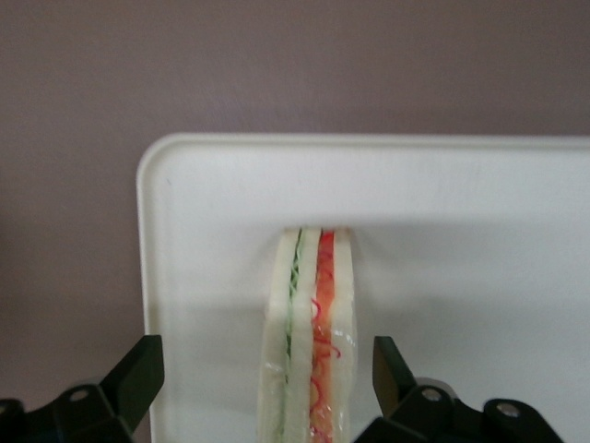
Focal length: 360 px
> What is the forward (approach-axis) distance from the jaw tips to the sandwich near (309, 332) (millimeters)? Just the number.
17
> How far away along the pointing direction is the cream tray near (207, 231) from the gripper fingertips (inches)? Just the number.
3.9
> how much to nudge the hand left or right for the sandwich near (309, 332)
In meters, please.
right 0.018
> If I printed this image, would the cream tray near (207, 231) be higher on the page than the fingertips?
yes
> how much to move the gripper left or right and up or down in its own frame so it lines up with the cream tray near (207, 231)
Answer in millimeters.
left 51, up 33
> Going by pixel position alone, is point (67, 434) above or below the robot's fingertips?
below
